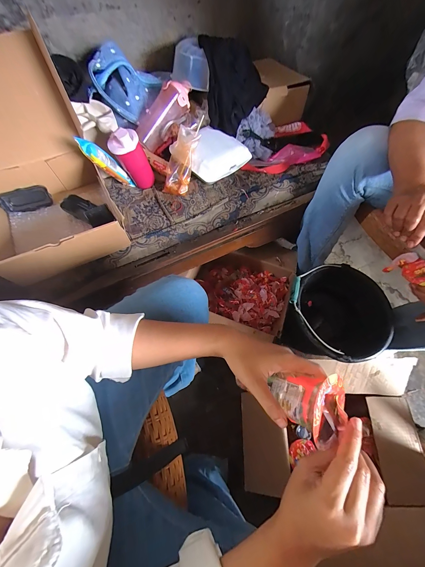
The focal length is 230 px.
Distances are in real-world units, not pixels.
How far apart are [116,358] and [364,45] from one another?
5.322ft

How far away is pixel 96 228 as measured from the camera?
46.4 centimetres

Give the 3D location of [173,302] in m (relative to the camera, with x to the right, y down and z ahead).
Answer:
(-0.064, 0.032, 0.374)

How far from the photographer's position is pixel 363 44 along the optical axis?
1038 millimetres

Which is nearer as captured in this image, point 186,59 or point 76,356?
point 76,356

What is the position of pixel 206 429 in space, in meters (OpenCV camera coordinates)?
(-0.019, 0.447, 0.700)

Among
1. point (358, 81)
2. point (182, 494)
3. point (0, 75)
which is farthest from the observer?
point (358, 81)

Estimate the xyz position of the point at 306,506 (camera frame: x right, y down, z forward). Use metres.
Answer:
(0.084, 0.198, 0.203)

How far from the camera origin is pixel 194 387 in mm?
741

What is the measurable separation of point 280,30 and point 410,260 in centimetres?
106.7

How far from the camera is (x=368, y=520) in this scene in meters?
0.187

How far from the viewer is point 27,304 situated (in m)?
0.251

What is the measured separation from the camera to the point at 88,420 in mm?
293

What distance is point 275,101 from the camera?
0.686 metres

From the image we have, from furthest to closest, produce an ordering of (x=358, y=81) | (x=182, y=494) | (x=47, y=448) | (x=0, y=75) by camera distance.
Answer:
(x=358, y=81) → (x=0, y=75) → (x=182, y=494) → (x=47, y=448)

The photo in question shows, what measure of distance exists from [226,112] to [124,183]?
0.347 m

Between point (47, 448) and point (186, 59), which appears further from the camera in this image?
point (186, 59)

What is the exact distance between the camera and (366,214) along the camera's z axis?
675 millimetres

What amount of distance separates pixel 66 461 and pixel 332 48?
63.18 inches

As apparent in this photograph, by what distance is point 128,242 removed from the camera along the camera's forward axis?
21.43 inches

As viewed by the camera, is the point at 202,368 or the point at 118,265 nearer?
the point at 118,265

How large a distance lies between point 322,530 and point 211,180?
67.4 cm

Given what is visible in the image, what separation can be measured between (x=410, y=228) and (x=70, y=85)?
0.840 meters
